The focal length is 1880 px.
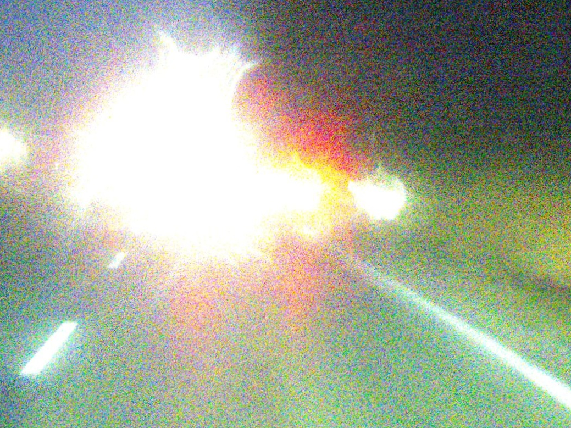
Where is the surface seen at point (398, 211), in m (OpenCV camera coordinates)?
(2.11, -0.04, 35.16)

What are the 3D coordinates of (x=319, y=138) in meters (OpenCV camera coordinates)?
(0.54, -1.19, 29.87)

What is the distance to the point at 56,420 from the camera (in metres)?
11.9

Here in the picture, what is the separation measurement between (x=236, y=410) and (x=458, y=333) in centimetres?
629

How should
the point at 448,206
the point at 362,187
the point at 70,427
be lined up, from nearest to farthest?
the point at 70,427 → the point at 362,187 → the point at 448,206

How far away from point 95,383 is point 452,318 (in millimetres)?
5536

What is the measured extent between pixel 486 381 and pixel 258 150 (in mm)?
16488

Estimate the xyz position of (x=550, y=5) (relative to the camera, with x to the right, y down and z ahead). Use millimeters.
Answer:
(5110, -3997, 36224)

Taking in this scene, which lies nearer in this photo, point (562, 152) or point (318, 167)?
point (318, 167)

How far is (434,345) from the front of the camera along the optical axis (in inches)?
638

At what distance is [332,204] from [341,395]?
17.4 meters

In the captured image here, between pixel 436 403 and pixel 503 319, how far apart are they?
5.18 meters

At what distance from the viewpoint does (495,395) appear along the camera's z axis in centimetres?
1308

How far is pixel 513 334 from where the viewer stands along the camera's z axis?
1668cm

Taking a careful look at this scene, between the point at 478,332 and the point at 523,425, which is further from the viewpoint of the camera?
the point at 478,332

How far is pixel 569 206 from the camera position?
2925 centimetres

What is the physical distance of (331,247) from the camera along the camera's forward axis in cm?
2993

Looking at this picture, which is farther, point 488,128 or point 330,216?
point 488,128

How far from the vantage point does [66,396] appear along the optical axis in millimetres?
13560

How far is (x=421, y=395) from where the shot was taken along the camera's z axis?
42.6 feet

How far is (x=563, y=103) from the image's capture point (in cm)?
3625

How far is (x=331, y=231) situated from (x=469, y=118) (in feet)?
67.5

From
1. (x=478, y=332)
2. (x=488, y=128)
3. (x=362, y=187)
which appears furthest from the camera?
(x=488, y=128)
